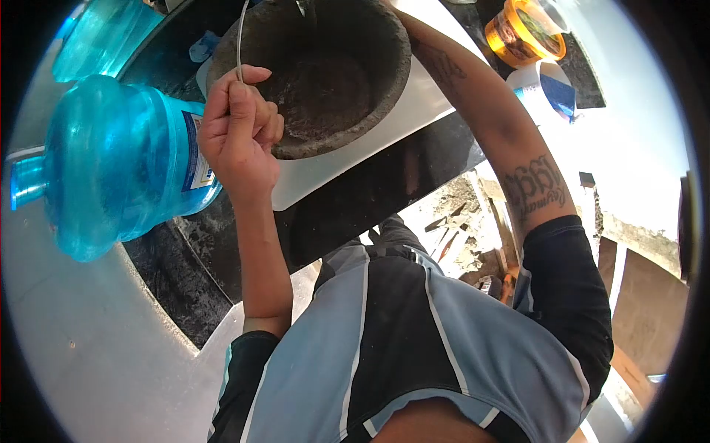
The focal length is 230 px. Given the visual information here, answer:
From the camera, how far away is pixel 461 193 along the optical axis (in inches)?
53.20

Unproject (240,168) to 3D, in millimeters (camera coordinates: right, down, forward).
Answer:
(-84, -48, 160)

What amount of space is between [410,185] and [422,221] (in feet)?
2.454

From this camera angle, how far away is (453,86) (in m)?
0.207

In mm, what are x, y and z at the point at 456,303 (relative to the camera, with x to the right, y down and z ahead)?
(133, 90, 244)

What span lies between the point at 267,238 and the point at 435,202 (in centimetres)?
129.7

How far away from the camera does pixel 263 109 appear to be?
0.167m

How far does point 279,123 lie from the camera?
0.200m

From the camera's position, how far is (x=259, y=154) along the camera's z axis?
0.172 m

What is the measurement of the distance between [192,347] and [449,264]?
1.492 m

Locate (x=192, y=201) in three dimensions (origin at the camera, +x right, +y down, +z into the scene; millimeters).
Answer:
(-310, -56, 379)

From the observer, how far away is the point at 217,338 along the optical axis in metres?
0.437

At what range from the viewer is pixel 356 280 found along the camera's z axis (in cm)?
37.3

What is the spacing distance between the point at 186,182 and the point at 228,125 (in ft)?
0.749

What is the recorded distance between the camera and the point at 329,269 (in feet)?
1.585

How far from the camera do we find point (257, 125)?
16.9 cm
